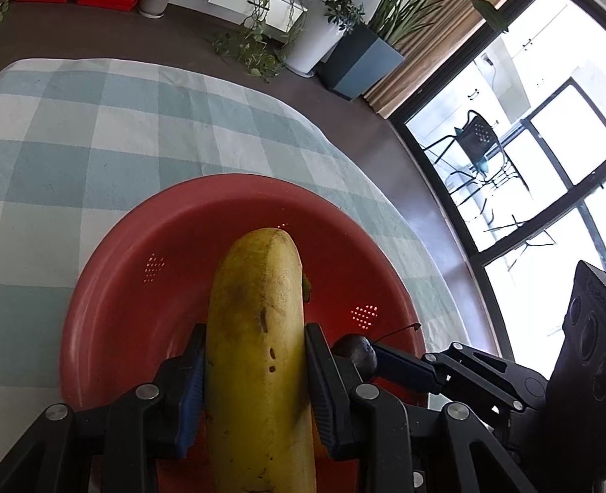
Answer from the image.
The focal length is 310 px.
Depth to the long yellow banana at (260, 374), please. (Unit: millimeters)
94 millimeters
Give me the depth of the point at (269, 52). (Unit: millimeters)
1589 millimeters
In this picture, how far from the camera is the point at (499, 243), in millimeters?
1807 millimeters
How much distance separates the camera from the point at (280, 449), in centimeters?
8.7 centimeters
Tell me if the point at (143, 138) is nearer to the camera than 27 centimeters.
yes
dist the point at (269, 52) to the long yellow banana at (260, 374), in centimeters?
192.8 centimeters
